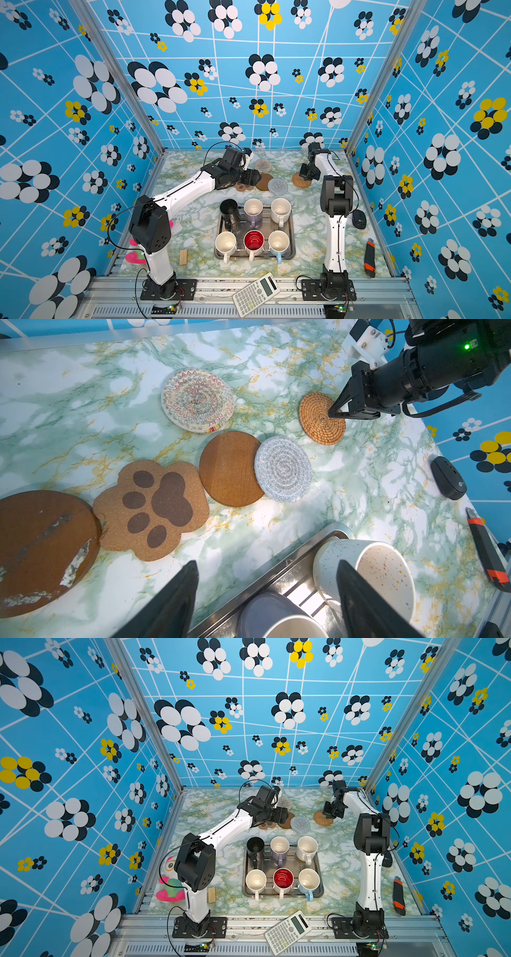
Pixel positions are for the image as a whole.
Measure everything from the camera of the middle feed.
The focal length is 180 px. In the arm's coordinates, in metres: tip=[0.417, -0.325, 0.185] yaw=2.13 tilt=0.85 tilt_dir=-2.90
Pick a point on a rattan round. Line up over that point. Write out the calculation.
Rattan round: at (318, 425)
Going straight down, the gripper lands at: (223, 547)
Gap right in the image: about 0.165 m
Gap up in the image: about 0.201 m
Image right, in the arm's axes = (cos(yaw), sin(yaw)) = (cos(2.13), sin(2.13)) = (-0.531, 0.848)
Image up, in the arm's axes = (-sin(yaw), cos(yaw)) = (-0.848, -0.531)
Move = gap right * image right + gap up * image up = 0.165 * (-0.531, 0.848) + 0.201 * (-0.848, -0.531) = (-0.258, 0.033) m
Goal = tip + move = (0.417, -0.325) + (-0.258, 0.033) = (0.159, -0.292) m
Distance to move = sqrt((-0.258)^2 + 0.033^2) = 0.260 m
Lined up already (within 0.02 m)? 0.260 >= 0.02, so no
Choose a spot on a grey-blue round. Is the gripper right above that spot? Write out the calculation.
Grey-blue round: at (284, 468)
Going straight down, the gripper lands at: (223, 547)
Gap right in the image: about 0.088 m
Gap up in the image: about 0.112 m
Image right, in the arm's axes = (cos(yaw), sin(yaw)) = (cos(2.13), sin(2.13)) = (-0.531, 0.848)
Image up, in the arm's axes = (-sin(yaw), cos(yaw)) = (-0.848, -0.531)
Move = gap right * image right + gap up * image up = 0.088 * (-0.531, 0.848) + 0.112 * (-0.848, -0.531) = (-0.142, 0.015) m
Goal = tip + move = (0.417, -0.325) + (-0.142, 0.015) = (0.275, -0.310) m
Distance to move = sqrt((-0.142)^2 + 0.015^2) = 0.143 m
Lined up (within 0.02 m)? 0.143 >= 0.02, so no
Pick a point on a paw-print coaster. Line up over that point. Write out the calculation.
Paw-print coaster: at (155, 509)
Going straight down, the gripper lands at: (223, 547)
Gap right in the image: about -0.089 m
Gap up in the image: about 0.045 m
Image right, in the arm's axes = (cos(yaw), sin(yaw)) = (cos(2.13), sin(2.13)) = (-0.531, 0.848)
Image up, in the arm's axes = (-sin(yaw), cos(yaw)) = (-0.848, -0.531)
Move = gap right * image right + gap up * image up = -0.089 * (-0.531, 0.848) + 0.045 * (-0.848, -0.531) = (0.009, -0.099) m
Goal = tip + move = (0.417, -0.325) + (0.009, -0.099) = (0.426, -0.424) m
Distance to move = sqrt(0.009^2 + (-0.099)^2) = 0.099 m
Lined up already (within 0.02 m)? 0.099 >= 0.02, so no
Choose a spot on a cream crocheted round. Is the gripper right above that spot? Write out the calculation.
Cream crocheted round: at (197, 399)
Going straight down, the gripper lands at: (223, 547)
Gap right in the image: about -0.055 m
Gap up in the image: about 0.206 m
Image right, in the arm's axes = (cos(yaw), sin(yaw)) = (cos(2.13), sin(2.13)) = (-0.531, 0.848)
Image up, in the arm's axes = (-sin(yaw), cos(yaw)) = (-0.848, -0.531)
Move = gap right * image right + gap up * image up = -0.055 * (-0.531, 0.848) + 0.206 * (-0.848, -0.531) = (-0.145, -0.156) m
Goal = tip + move = (0.417, -0.325) + (-0.145, -0.156) = (0.272, -0.481) m
Distance to move = sqrt((-0.145)^2 + (-0.156)^2) = 0.213 m
Lined up (within 0.02 m)? 0.213 >= 0.02, so no
